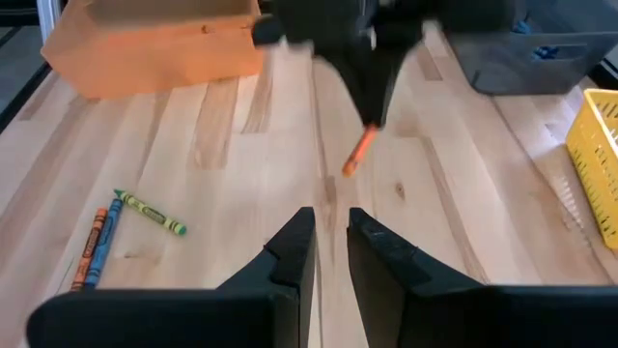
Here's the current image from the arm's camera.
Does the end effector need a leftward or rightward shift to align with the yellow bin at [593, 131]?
right
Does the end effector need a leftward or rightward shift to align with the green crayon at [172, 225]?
left
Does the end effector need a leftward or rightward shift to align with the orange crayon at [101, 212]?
left
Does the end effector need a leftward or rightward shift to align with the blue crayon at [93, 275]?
left
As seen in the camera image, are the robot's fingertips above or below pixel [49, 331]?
above
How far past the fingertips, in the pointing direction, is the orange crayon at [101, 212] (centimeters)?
16.1cm
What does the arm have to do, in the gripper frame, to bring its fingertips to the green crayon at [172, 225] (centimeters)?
left 13.1cm, down 8.8cm, forward 15.0cm
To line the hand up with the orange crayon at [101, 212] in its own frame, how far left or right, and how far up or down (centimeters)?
left 20.0cm, down 8.0cm
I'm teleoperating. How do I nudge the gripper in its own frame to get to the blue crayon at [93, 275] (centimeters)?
left 18.4cm, down 11.2cm, forward 11.1cm
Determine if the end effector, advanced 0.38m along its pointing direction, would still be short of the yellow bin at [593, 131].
nope
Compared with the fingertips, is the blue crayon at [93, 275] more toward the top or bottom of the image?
bottom
